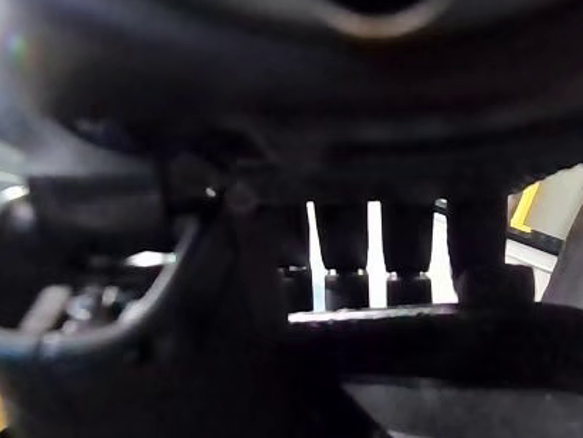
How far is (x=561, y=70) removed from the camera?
0.155ft

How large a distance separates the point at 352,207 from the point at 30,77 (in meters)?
0.091

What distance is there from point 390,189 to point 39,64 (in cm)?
4.5

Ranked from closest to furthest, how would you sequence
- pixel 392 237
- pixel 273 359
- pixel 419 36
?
pixel 419 36, pixel 273 359, pixel 392 237

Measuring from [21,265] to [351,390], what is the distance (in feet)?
0.193

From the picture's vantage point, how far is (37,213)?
5.7cm

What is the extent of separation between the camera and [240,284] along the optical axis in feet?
0.201

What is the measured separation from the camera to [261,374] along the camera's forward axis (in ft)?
0.214

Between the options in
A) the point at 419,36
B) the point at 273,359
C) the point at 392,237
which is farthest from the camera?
the point at 392,237

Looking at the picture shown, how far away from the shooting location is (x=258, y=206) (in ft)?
0.205

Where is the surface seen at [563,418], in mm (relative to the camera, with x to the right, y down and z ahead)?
(45, 33, 63)

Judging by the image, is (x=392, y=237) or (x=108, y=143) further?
(x=392, y=237)

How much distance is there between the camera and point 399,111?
0.051 meters

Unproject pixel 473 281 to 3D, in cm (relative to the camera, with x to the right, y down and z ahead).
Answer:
(4.9, 1.7, 11.0)

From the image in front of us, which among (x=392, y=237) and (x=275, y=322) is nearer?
(x=275, y=322)

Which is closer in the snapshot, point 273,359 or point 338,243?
point 273,359

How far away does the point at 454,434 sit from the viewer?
2.82 inches

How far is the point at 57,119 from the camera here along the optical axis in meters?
0.054

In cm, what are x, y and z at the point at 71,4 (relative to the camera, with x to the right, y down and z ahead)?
(-2.1, -2.0, 4.6)

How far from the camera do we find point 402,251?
0.131 m
